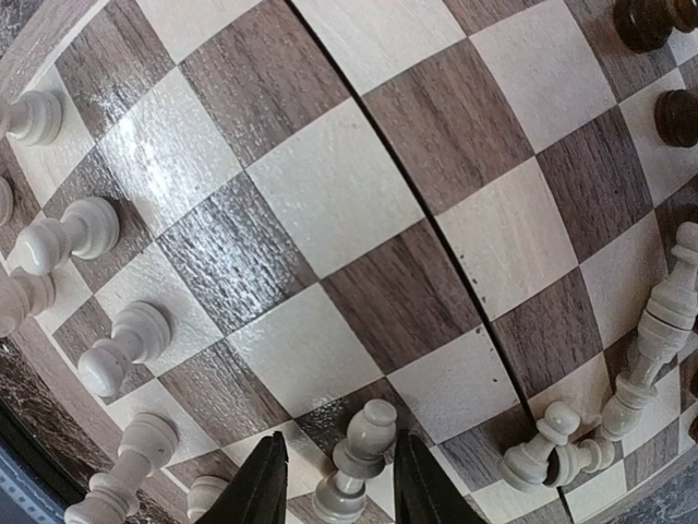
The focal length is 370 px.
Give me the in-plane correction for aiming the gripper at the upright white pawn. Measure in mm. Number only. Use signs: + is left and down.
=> (-5, -6)
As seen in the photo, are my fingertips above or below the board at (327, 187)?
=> below
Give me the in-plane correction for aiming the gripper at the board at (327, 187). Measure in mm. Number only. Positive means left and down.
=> (3, -68)
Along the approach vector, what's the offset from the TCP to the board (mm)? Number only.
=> 17
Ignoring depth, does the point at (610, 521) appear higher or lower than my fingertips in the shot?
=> lower
